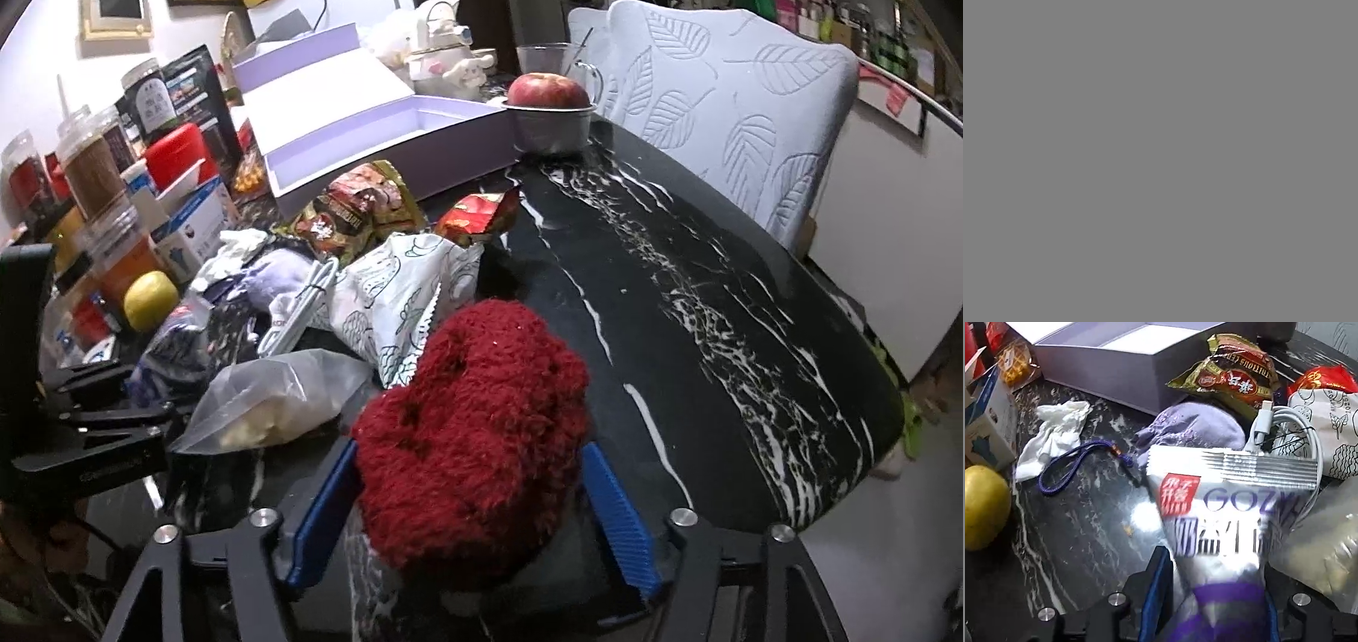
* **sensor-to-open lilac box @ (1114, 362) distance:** 18.9 centimeters
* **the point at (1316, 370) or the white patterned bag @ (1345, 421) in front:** the white patterned bag @ (1345, 421)
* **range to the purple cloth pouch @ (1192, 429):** 14.3 centimeters
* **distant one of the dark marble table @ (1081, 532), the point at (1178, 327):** the point at (1178, 327)
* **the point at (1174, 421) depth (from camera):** 14.8 centimeters
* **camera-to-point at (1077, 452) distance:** 18.8 centimeters
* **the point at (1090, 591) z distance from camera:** 12.2 centimeters
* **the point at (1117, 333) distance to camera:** 35.2 centimeters
